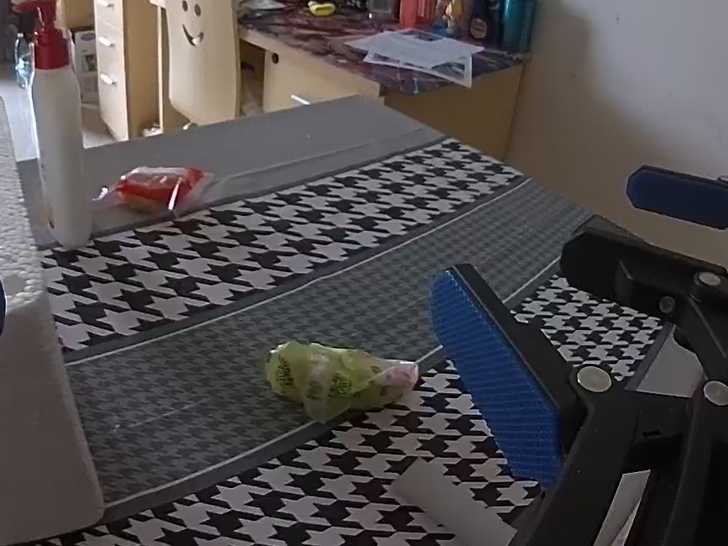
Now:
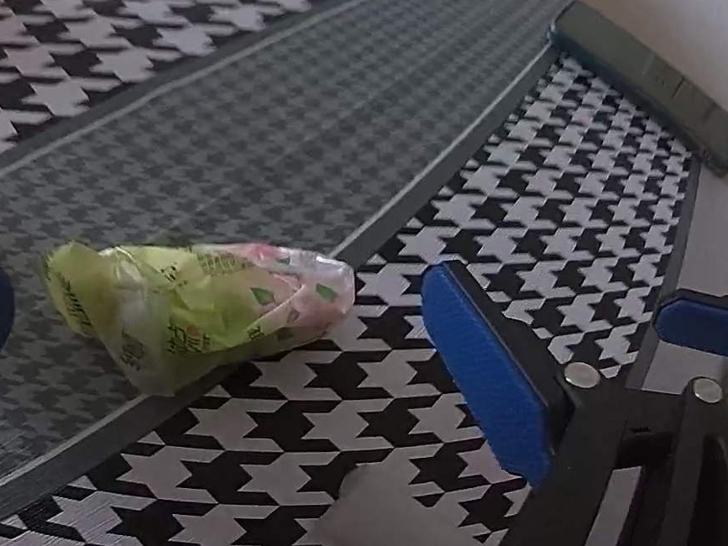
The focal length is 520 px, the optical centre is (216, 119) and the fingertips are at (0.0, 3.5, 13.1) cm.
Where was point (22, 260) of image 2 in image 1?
[243, 360]
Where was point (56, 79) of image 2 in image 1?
[254, 268]
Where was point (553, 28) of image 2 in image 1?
[569, 240]
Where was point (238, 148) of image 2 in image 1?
[361, 313]
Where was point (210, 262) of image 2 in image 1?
[352, 354]
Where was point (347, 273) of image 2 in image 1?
[415, 367]
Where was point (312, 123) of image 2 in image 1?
[403, 302]
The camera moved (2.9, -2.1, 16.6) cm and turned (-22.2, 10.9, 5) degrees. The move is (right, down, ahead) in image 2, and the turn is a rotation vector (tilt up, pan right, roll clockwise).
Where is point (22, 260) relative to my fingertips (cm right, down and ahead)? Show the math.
Match in image 1: (243, 360)
Lens distortion: too large to triangulate
Depth by eye ≈ 16.1 cm
Right of the camera ≈ -6.5 cm
Down from the camera ≈ 4.7 cm
Offset = (right, down, depth) - fingertips = (-6.5, 4.7, 16.1) - (0.0, 3.5, 13.1) = (-6.5, 1.2, 3.0) cm
Between the fingers? no
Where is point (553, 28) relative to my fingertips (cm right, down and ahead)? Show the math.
Match in image 1: (569, 240)
Lens distortion: too large to triangulate
Depth by eye ≈ 27.1 cm
Right of the camera ≈ 21.0 cm
Down from the camera ≈ -5.6 cm
Offset = (right, down, depth) - fingertips = (21.0, -5.6, 27.1) - (0.0, 3.5, 13.1) = (21.0, -9.1, 14.0) cm
Between the fingers? no
